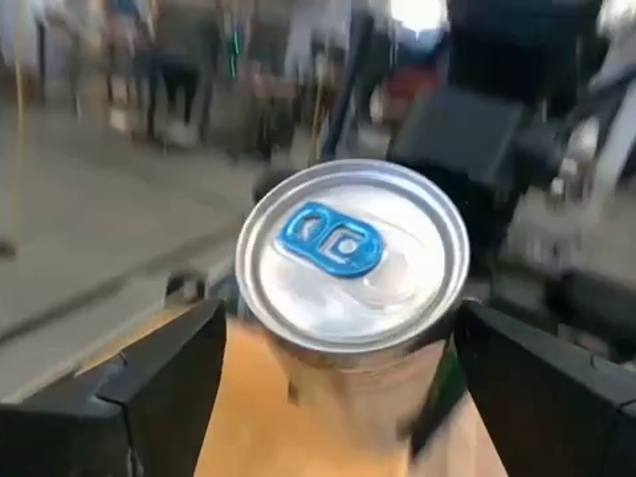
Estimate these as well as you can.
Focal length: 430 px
[request] Estimate the distance from the camera to the spot at pixel <89, 294>. Answer in a sentence.
[reply] It's roughly 6.6 feet from the lens.
[request] Estimate the distance from the camera to the spot at pixel <496, 301>. Answer in a sentence.
[reply] It's roughly 0.6 feet from the lens.
[request] Checking: how far is the spot at pixel <106, 110> from my camera right now? Answer in a sentence.
[reply] The depth is 15.3 feet.
[request] Of the two, the spot at pixel <28, 266> and the spot at pixel <27, 101>, which one is farther back? Answer in a sentence.
[reply] I'd go with the spot at pixel <27, 101>.
[request] How far away from the viewer does the spot at pixel <366, 331> sit? Answer in a sentence.
[reply] It's about 0.3 feet away.
[request] How much distance separates the camera from the spot at pixel <452, 302>? Tell me briefly.
[reply] Estimated at 0.3 feet.
[request] Please determine how far apart the spot at pixel <452, 302> and the spot at pixel <106, 110> are. Tell me briefly.
[reply] About 17.6 feet, straight-line.
